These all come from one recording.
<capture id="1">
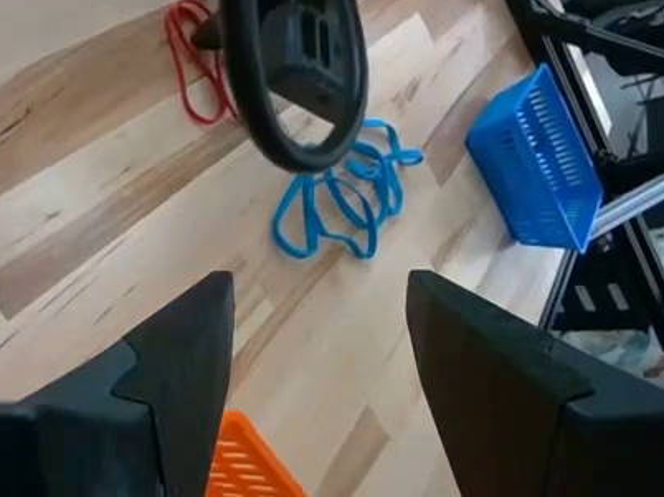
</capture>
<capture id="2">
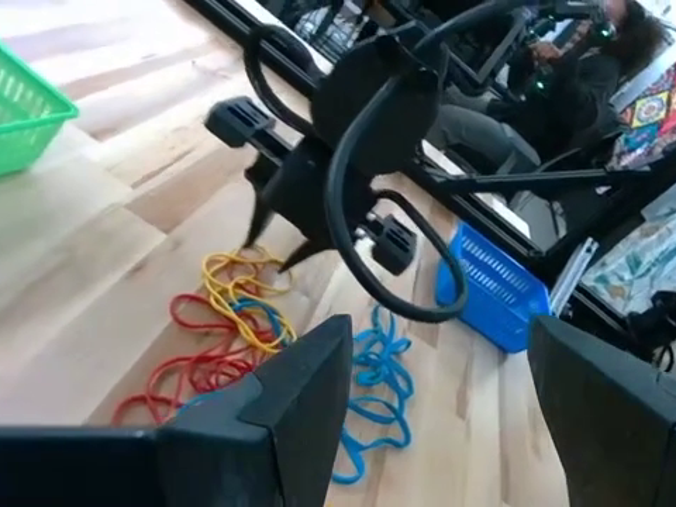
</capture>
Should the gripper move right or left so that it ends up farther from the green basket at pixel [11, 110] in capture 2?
Right
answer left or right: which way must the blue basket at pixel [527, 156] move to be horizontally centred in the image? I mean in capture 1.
Left
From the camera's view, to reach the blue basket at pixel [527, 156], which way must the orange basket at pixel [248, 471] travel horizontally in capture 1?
Right
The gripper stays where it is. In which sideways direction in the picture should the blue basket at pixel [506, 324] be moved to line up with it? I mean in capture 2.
Left
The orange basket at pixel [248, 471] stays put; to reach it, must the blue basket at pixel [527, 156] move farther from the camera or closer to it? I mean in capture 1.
Closer
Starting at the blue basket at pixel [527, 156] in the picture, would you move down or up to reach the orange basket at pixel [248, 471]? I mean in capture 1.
Down
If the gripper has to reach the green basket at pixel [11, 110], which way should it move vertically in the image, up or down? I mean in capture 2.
Up
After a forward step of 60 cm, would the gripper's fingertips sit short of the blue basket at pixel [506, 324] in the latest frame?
Nope
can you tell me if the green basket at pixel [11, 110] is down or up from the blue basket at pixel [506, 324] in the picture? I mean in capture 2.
Up
